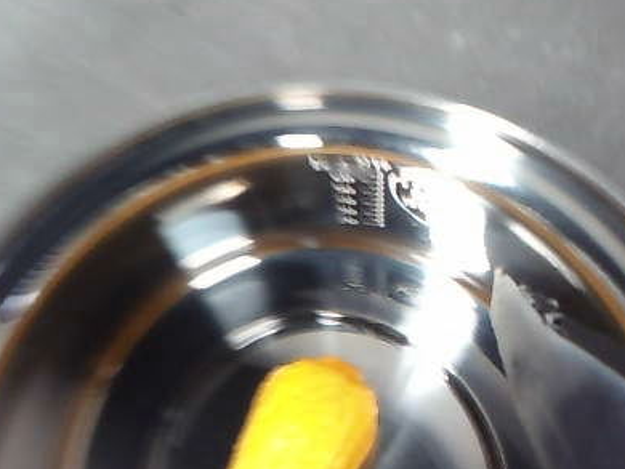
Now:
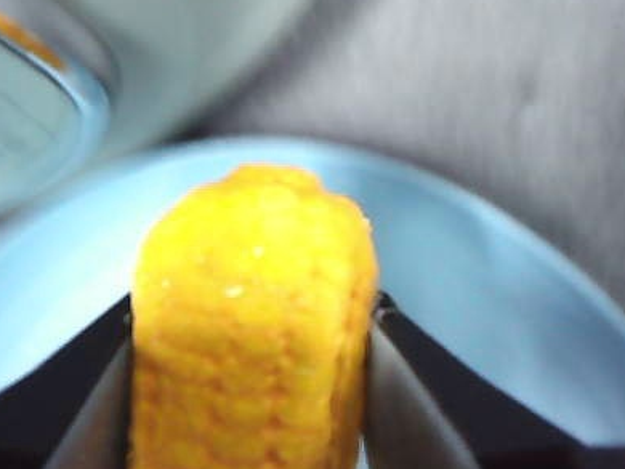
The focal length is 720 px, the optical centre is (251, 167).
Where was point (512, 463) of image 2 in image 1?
on the gripper
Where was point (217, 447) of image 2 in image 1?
out of view
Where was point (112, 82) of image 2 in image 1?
out of view
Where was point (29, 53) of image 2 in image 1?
out of view
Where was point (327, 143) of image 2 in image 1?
out of view
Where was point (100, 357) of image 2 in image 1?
on the gripper
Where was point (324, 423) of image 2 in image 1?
out of view
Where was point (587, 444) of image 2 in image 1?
on the gripper
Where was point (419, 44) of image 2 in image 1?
out of view
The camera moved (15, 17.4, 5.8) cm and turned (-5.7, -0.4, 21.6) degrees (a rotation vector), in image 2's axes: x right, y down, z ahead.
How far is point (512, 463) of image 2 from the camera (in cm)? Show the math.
In image 1: it moves with the camera, so can't triangulate
Estimated depth ~ 7.9 cm
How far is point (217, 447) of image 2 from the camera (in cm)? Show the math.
In image 1: out of view, so can't triangulate
Estimated depth ~ 9.5 cm
